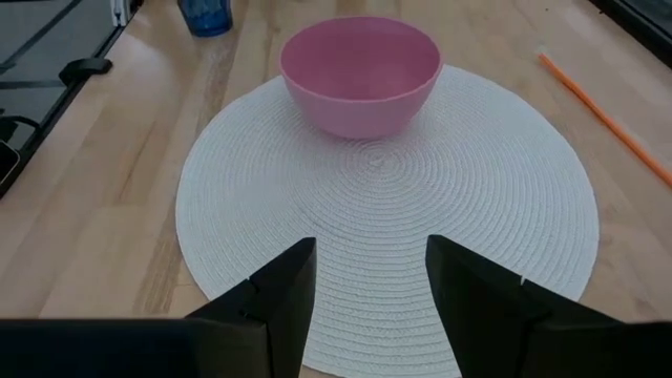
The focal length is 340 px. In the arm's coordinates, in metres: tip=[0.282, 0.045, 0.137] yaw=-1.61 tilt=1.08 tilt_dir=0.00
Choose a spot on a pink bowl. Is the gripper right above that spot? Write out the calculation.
Pink bowl: pixel (360, 62)
Going straight down, the gripper lands at: (370, 364)
Offset right in the picture ≈ 0.007 m, ignoring height (the point only appears left of the landing spot because of the viewpoint)
Offset up in the picture ≈ 0.293 m
Picture right, in the arm's axes = (cos(yaw), sin(yaw)) = (cos(-1.61), sin(-1.61)) = (-0.039, -0.999)
Picture up, in the arm's axes = (-sin(yaw), cos(yaw)) = (0.999, -0.039)
Move = offset right × picture right + offset up × picture up = 0.007 × (-0.039, -0.999) + 0.293 × (0.999, -0.039) = (0.292, -0.018) m
Target = tip + move = (0.282, 0.045) + (0.292, -0.018) = (0.574, 0.027) m
Distance to move = √(0.292² + (-0.018)²) = 0.293 m
Lined up (within 0.02 m)? 0.293 ≥ 0.02, so no
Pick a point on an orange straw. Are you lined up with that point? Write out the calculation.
Orange straw: pixel (656, 167)
Going straight down, the gripper lands at: (370, 364)
Offset right in the picture ≈ 0.271 m
Offset up in the picture ≈ 0.162 m
Picture right, in the arm's axes = (cos(yaw), sin(yaw)) = (cos(-1.61), sin(-1.61)) = (-0.039, -0.999)
Picture up, in the arm's axes = (-sin(yaw), cos(yaw)) = (0.999, -0.039)
Move = offset right × picture right + offset up × picture up = 0.271 × (-0.039, -0.999) + 0.162 × (0.999, -0.039) = (0.151, -0.277) m
Target = tip + move = (0.282, 0.045) + (0.151, -0.277) = (0.433, -0.232) m
Distance to move = √(0.151² + (-0.277)²) = 0.315 m
Lined up (within 0.02 m)? 0.315 ≥ 0.02, so no
